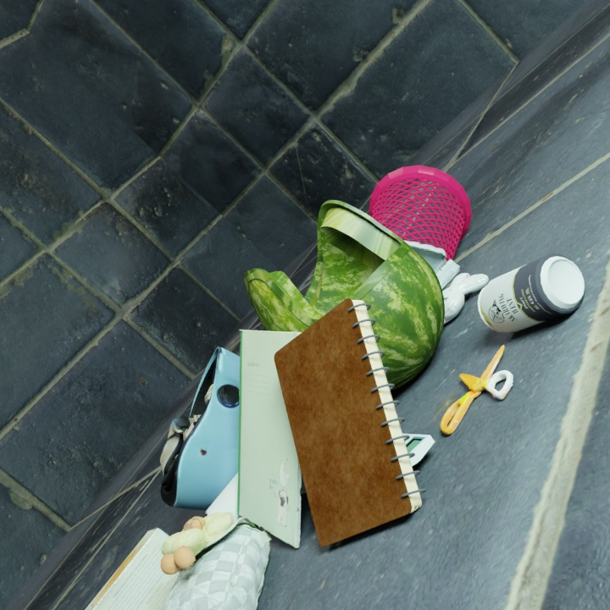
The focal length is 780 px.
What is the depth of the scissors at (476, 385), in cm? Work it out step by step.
Edge pixels: (503, 345), (440, 431)
Physical span parallel to the image plane: about 11.4 cm
Apparent span = sqrt((503 - 440)^2 + (431 - 345)^2) = 107 px
Depth = focal length * physical span / apparent span = 780 * 11.4 / 107 = 83.1 cm
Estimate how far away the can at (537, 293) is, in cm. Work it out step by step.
Edge pixels: (478, 312), (583, 277)
Physical span parallel to the image plane: about 12.0 cm
Apparent span = sqrt((583 - 478)^2 + (312 - 277)^2) = 111 px
Depth = focal length * physical span / apparent span = 780 * 12.0 / 111 = 84.3 cm
